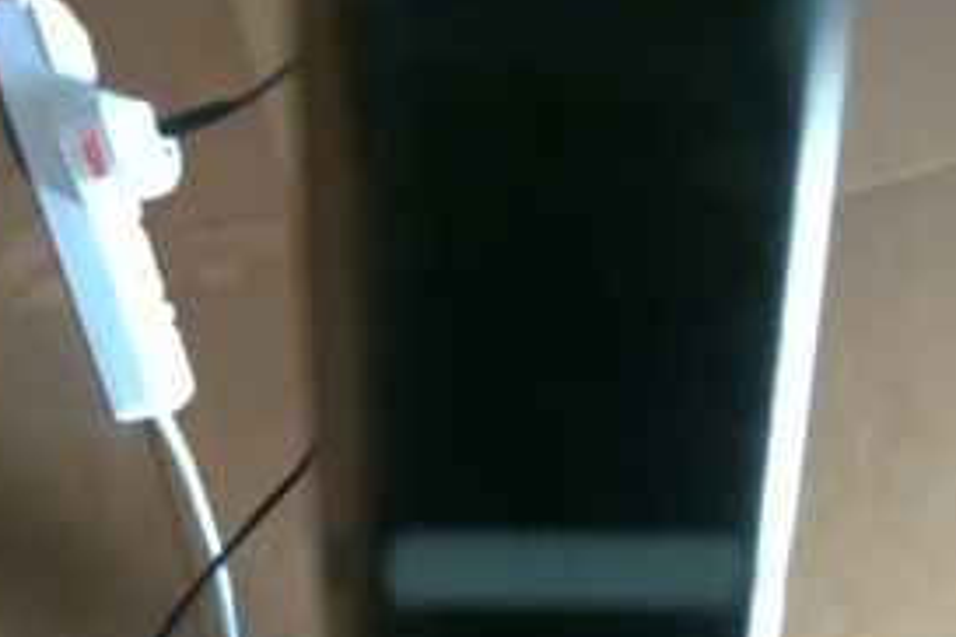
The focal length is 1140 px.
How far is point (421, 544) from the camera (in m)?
0.049
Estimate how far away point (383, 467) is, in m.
0.048
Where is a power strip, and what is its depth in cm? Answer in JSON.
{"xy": [99, 152], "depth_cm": 52.0}
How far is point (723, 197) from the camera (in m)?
0.044
